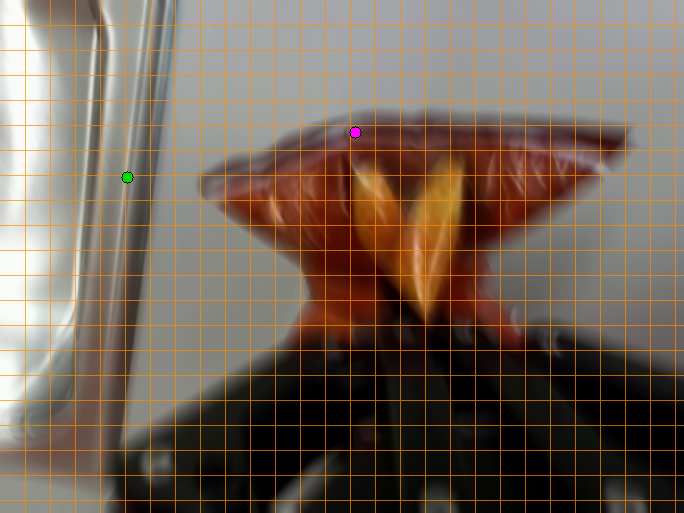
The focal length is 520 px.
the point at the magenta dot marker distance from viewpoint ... 14.8 centimeters
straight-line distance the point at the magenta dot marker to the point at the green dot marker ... 17.7 centimeters
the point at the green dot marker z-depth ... 27.8 centimeters
